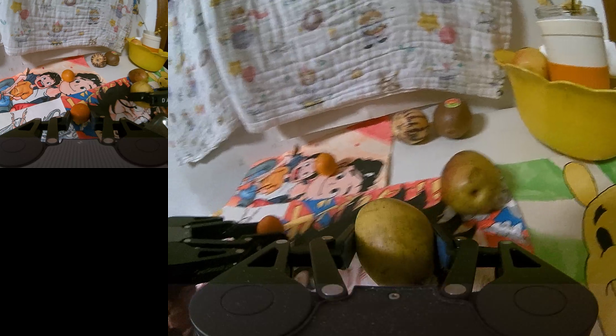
> Using depth, how far is the striped fruit @ x=98, y=60 from the drawings @ x=27, y=90, in millimeters?
234 millimeters
> Compute the depth of the striped fruit @ x=98, y=60 in camera coordinates. Answer in millimeters.
307 millimeters
> Depth reading at the pale fruit @ x=135, y=42, in millimeters?
319 millimeters
> Give me the depth of the counter @ x=8, y=62. Answer in millimeters.
227 millimeters
